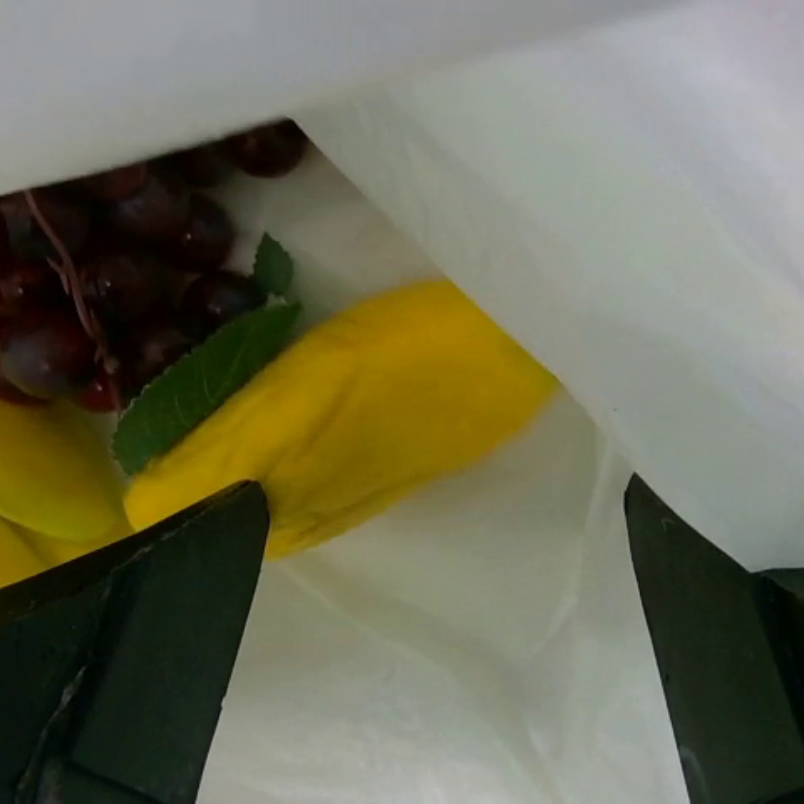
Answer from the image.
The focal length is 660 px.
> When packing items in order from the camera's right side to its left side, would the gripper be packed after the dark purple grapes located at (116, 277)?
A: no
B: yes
A
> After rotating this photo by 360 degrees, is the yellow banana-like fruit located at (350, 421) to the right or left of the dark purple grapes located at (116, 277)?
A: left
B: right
B
